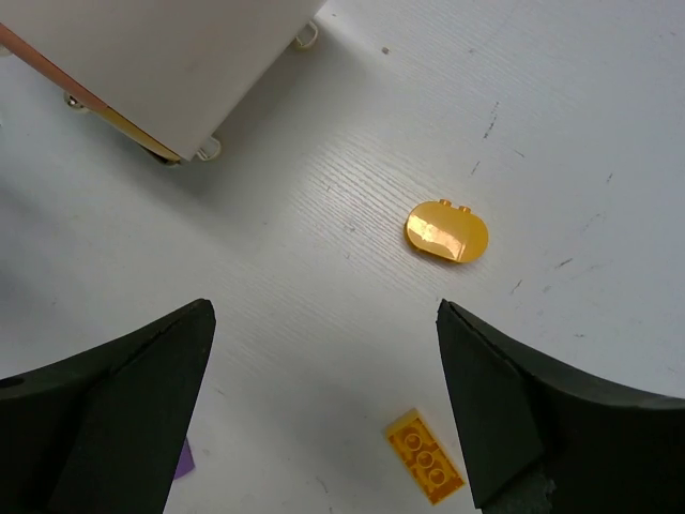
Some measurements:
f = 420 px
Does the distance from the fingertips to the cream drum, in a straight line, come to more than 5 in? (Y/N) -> Y
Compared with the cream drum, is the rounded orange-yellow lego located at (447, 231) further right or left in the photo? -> right
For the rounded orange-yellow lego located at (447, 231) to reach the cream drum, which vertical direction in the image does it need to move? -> up
